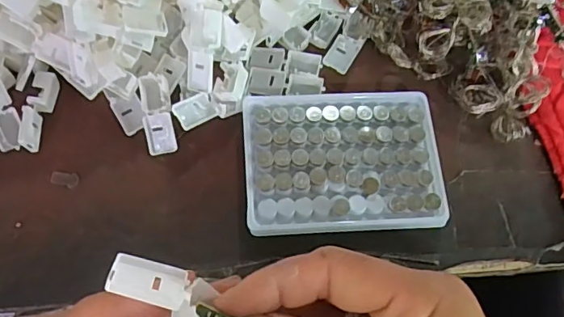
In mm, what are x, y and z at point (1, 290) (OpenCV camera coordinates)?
(-173, 81, 305)

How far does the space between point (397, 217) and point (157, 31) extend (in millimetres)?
197

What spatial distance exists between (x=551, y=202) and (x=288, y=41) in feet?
0.729

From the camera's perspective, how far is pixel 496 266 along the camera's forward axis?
32.8 centimetres

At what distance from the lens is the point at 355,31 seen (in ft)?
1.264

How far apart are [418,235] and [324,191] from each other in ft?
0.234

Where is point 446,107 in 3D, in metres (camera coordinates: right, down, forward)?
(0.123, -0.038, 0.371)

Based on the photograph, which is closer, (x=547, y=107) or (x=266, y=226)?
(x=266, y=226)

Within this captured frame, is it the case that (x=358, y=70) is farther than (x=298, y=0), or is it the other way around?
(x=358, y=70)

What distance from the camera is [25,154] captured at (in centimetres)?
33.5

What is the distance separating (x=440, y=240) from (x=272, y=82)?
6.36 inches

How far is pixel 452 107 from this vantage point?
0.370 metres

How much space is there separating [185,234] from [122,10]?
5.85 inches

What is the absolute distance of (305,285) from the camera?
18.1cm

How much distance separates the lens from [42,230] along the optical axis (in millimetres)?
321

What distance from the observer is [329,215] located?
1.053 ft

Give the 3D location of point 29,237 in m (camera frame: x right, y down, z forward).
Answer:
(-0.162, 0.051, 0.318)

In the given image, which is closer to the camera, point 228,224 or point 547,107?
point 228,224

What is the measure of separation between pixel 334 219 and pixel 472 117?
13.6 cm

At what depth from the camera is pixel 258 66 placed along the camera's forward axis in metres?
0.371

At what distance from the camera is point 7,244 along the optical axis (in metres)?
0.317
